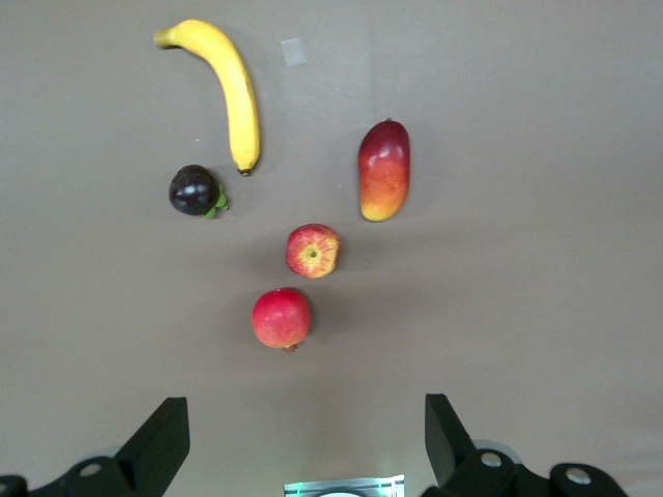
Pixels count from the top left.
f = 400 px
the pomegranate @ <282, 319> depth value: 513 millimetres.
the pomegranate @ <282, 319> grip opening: 77 millimetres.
